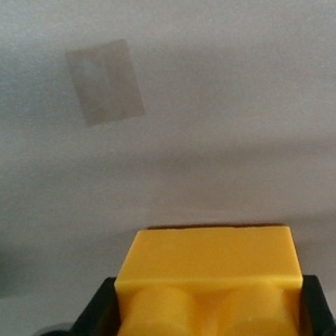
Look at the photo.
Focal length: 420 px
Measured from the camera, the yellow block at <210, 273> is 146 millimeters away.
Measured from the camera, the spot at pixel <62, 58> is 167 millimeters away.
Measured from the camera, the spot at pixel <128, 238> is 188 millimeters away.
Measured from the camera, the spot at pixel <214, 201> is 177 millimeters away.
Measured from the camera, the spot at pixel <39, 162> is 182 millimeters away.
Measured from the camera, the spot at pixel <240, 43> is 155 millimeters away.
